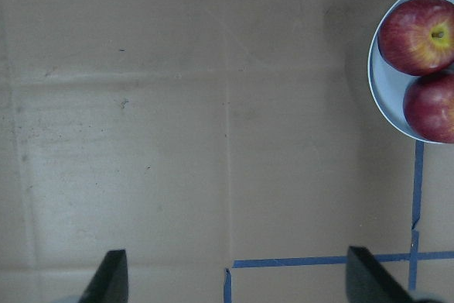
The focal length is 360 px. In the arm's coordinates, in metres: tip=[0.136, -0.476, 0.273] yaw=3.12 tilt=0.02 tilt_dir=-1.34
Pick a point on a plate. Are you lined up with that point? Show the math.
Plate: at (389, 84)
Spot straight below the gripper: (220, 158)
Offset right in the picture ≈ 0.196 m
Offset up in the picture ≈ 0.084 m
Picture right, in the arm's axes = (cos(yaw), sin(yaw)) = (cos(3.12), sin(3.12)) = (-1.000, 0.022)
Picture up, in the arm's axes = (-sin(yaw), cos(yaw)) = (-0.022, -1.000)
Move = offset right × picture right + offset up × picture up = 0.196 × (-1.000, 0.022) + 0.084 × (-0.022, -1.000) = (-0.198, -0.080) m
Target = tip + move = (0.136, -0.476) + (-0.198, -0.080) = (-0.062, -0.556) m
Distance to move = √((-0.198)² + (-0.080)²) = 0.214 m
Lined up (within 0.02 m)? 0.214 ≥ 0.02, so no
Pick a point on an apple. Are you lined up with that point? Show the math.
Apple: at (417, 30)
Spot straight below the gripper: (220, 158)
Offset right in the picture ≈ 0.192 m
Offset up in the picture ≈ 0.133 m
Picture right, in the arm's axes = (cos(yaw), sin(yaw)) = (cos(3.12), sin(3.12)) = (-1.000, 0.022)
Picture up, in the arm's axes = (-sin(yaw), cos(yaw)) = (-0.022, -1.000)
Move = offset right × picture right + offset up × picture up = 0.192 × (-1.000, 0.022) + 0.133 × (-0.022, -1.000) = (-0.195, -0.129) m
Target = tip + move = (0.136, -0.476) + (-0.195, -0.129) = (-0.059, -0.605) m
Distance to move = √((-0.195)² + (-0.129)²) = 0.234 m
Lined up (within 0.02 m)? 0.234 ≥ 0.02, so no
